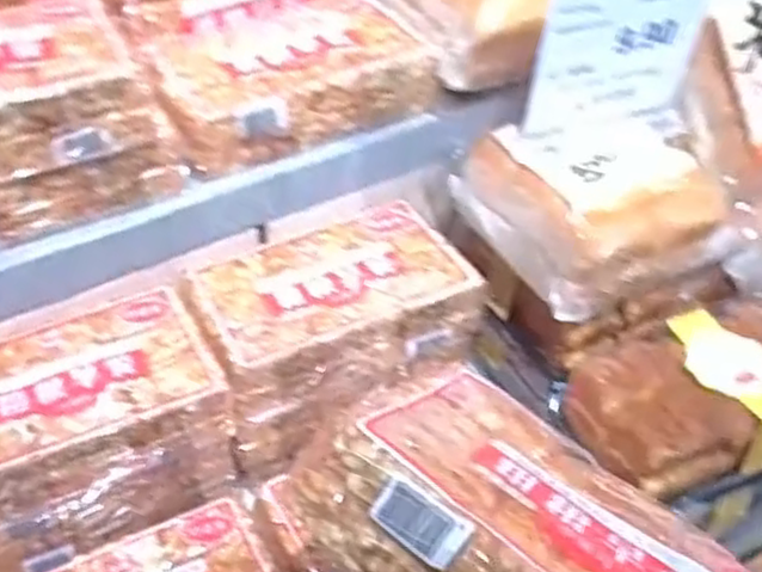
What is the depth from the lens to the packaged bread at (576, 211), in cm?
72.0
